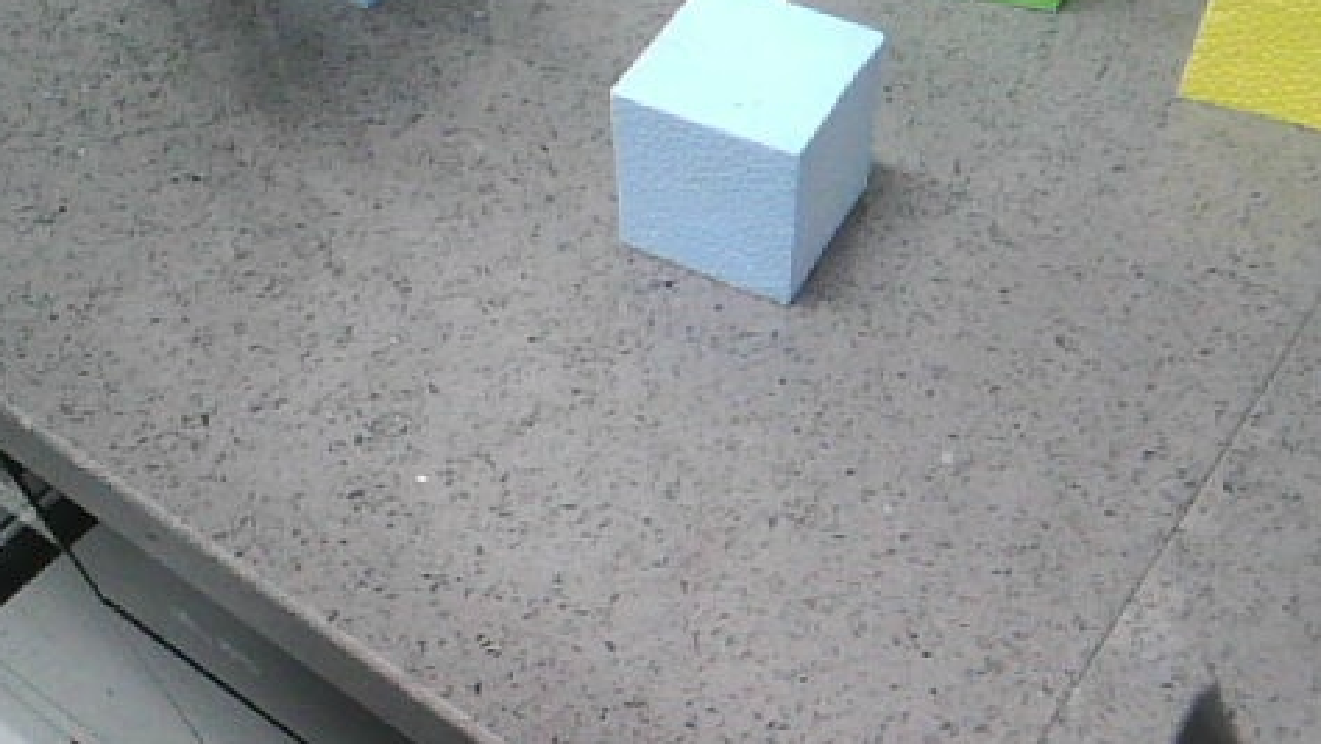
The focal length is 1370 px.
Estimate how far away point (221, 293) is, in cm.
42.1
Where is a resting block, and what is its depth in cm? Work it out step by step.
Location: (742, 115)
Edges: (695, 269), (784, 2)
Apparent size = sqrt((784 - 695)^2 + (269 - 2)^2) = 281 px
Actual size: about 8.1 cm
Distance from the camera = focal length * actual size / apparent size = 1370 * 8.1 / 281 = 39.5 cm
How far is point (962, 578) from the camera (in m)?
0.36
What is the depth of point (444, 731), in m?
0.35
